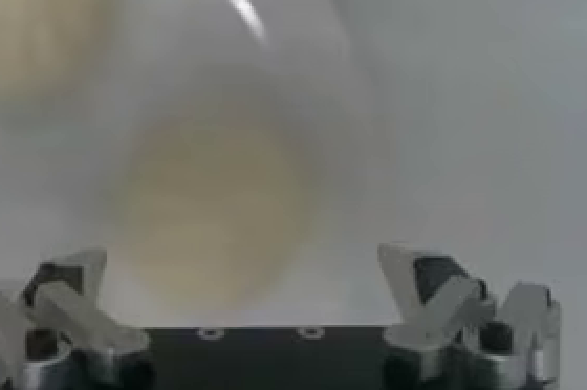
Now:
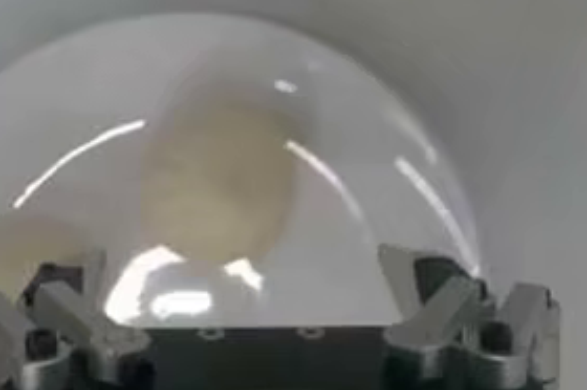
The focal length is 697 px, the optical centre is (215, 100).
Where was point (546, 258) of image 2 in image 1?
[403, 64]
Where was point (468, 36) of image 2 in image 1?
out of view
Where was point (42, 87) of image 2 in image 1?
out of view
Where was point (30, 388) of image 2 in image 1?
on the gripper
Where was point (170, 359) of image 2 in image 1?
on the gripper
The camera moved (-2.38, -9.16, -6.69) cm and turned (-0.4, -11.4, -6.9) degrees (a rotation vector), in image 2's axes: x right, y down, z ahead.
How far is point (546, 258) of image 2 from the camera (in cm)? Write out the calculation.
Same point in image 1: (403, 64)
Lens distortion: small
Without the rotation = (403, 64) rotated by (0.4, 11.4, 6.9) degrees = (566, 90)
Parallax in y = 90 - 258 = -168 px
Pixels from centre = 90 - 100 = -10 px
Depth = (focal length * move down - pixels from centre * move ahead) / parallax = (697 * (-9.16) - (-10) * (-6.69)) / (-168) = (-6384.52 - 66.9) / (-168) = -6451.42 / (-168) = 38.4 cm
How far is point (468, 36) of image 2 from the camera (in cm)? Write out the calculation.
Same point in image 1: out of view, so can't triangulate
Depth by eye ≈ 37.6 cm
